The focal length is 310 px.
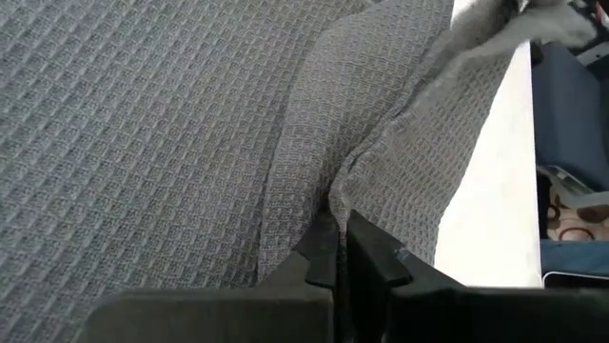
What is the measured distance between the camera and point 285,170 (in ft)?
0.344

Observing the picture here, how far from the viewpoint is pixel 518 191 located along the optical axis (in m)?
0.194

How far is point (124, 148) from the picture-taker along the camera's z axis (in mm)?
89

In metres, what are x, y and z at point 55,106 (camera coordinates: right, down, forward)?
(-0.068, -0.018, 0.082)

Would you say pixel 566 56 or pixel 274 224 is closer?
pixel 274 224

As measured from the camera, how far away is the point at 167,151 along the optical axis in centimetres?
9.5

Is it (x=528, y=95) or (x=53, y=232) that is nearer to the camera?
(x=53, y=232)

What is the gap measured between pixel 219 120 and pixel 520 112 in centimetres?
21.4

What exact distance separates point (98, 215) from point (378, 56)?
11.4cm

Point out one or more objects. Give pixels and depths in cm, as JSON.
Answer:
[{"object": "towel", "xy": [335, 194], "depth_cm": 10.3}]

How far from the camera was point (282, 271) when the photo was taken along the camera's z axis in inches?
2.51

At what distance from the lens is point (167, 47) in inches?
3.94

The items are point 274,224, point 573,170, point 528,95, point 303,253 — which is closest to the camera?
point 303,253

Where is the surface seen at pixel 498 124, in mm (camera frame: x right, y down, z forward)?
(124, -33, 199)

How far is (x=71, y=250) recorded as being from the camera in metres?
0.079

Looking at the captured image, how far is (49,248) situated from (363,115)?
105 mm

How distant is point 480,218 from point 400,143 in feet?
0.270

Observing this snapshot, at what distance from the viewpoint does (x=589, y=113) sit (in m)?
1.166
